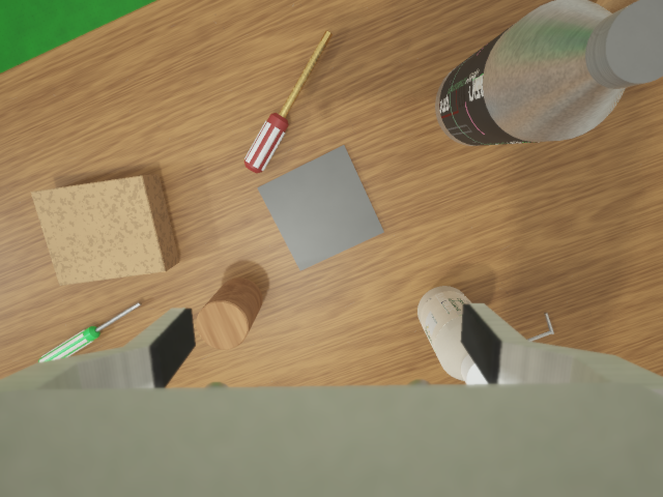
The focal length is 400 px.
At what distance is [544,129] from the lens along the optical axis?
0.210 m

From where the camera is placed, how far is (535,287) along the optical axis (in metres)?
0.376

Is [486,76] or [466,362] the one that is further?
[466,362]

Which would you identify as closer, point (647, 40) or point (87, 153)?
point (647, 40)

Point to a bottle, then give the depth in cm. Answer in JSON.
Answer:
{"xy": [551, 74], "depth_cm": 18.5}

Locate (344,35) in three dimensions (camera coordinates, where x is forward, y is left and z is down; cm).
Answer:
(32.9, -1.1, -17.5)

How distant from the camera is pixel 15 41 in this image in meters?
1.117

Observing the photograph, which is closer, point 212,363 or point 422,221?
point 422,221

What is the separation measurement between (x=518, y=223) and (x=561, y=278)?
0.069 metres

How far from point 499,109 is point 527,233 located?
0.597 feet

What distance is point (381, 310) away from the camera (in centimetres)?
38.3

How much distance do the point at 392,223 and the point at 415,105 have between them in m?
0.103

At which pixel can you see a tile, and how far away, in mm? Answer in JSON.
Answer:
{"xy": [321, 208], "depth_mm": 359}

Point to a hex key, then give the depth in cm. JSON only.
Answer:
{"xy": [546, 333], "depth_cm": 38.3}

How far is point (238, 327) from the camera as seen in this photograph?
0.321 meters

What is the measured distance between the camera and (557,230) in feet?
1.191

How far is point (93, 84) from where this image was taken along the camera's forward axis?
13.41 inches

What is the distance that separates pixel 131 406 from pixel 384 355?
35.5cm

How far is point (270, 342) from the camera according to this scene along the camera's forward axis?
0.392 metres

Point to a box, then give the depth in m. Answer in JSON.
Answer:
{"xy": [107, 229], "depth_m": 0.336}

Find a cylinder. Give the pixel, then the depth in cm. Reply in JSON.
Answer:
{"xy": [230, 314], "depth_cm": 31.9}

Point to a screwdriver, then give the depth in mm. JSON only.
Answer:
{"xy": [279, 121], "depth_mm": 328}

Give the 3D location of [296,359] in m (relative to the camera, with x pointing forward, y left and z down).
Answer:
(0.396, 0.034, 0.110)
